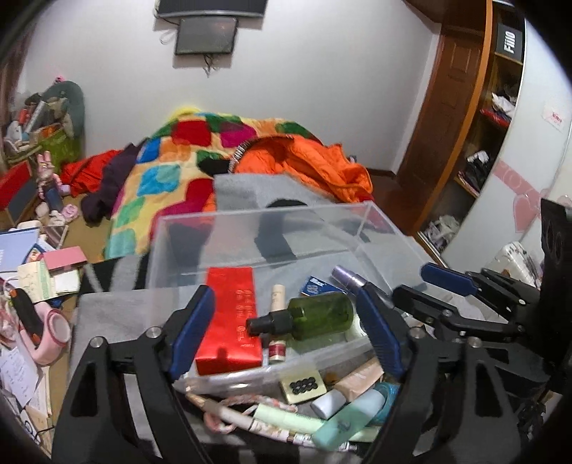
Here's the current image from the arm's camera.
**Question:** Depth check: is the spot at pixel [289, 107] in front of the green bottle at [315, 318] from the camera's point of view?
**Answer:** no

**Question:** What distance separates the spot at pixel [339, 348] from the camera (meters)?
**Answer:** Around 0.125 m.

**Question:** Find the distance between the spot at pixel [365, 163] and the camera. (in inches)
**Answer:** 86.7 in from the camera.

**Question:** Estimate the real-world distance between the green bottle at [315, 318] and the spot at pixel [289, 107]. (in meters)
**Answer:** Looks like 1.755 m.

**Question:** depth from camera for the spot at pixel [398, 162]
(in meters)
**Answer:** 2.250 m or so.

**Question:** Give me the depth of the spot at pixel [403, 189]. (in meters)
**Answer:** Roughly 2.196 m.

